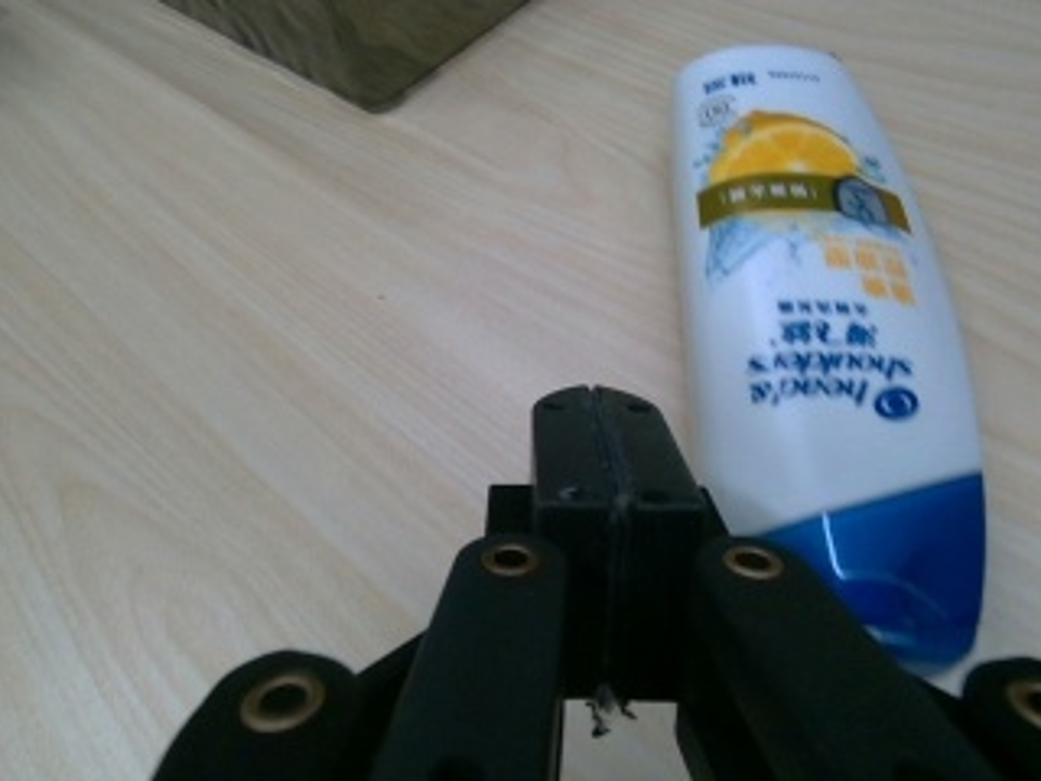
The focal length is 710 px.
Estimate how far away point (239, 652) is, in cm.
16.1
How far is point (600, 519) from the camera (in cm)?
7.5
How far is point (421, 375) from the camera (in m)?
0.197
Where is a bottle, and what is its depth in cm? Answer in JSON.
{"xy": [827, 382], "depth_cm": 14.1}
